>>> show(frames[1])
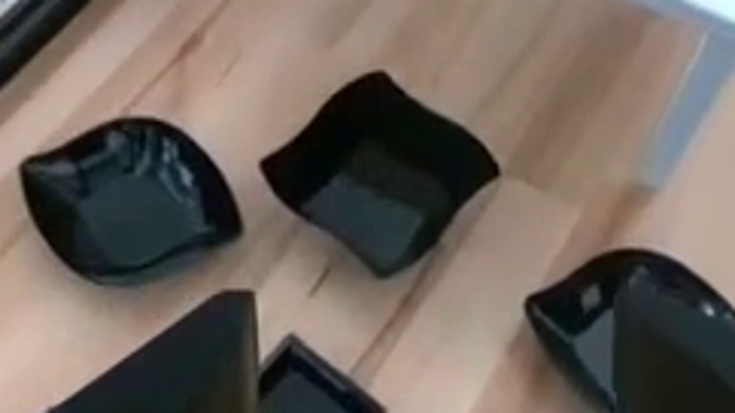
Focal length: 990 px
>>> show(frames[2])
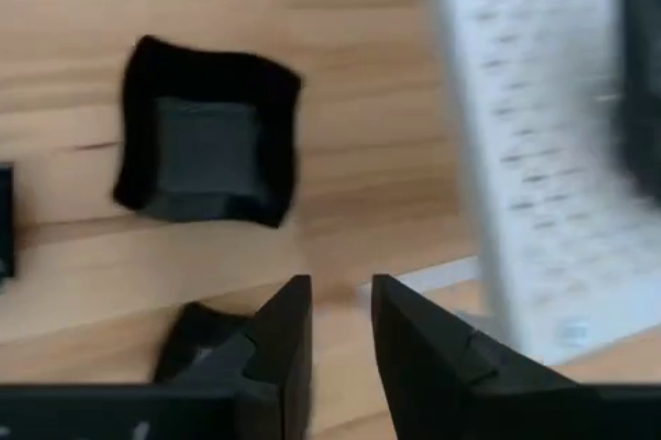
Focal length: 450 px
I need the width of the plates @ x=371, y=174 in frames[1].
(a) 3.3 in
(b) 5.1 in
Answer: a
